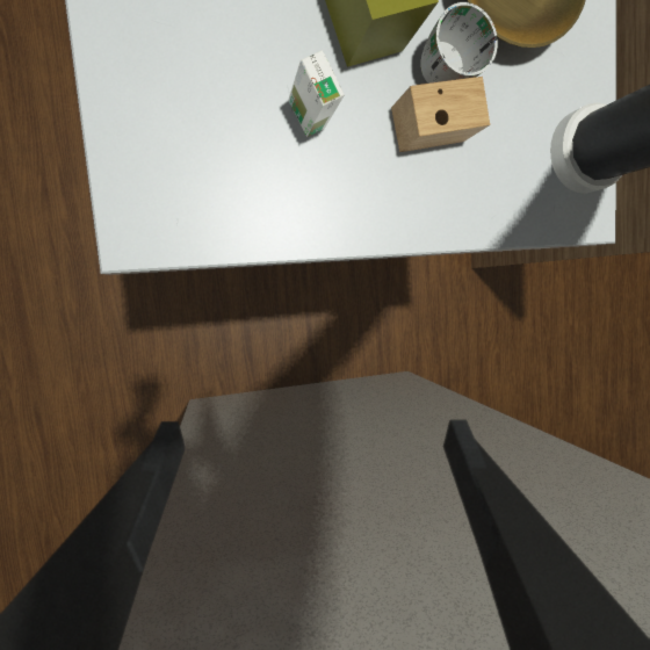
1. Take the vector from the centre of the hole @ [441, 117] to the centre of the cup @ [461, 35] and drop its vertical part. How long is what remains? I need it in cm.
7
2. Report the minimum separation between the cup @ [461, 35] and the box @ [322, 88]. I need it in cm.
11
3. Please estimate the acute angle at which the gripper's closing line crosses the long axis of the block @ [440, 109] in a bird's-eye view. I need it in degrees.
13
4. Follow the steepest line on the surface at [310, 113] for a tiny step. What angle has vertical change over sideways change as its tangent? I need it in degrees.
90
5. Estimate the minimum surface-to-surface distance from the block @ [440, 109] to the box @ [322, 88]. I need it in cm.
7
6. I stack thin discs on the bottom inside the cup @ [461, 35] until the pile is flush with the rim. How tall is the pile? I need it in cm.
4
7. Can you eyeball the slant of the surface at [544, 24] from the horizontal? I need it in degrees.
35
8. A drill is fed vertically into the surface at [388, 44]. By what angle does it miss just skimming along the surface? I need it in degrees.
0
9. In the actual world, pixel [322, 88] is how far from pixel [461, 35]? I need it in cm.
18
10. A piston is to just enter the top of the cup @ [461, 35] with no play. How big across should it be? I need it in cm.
6
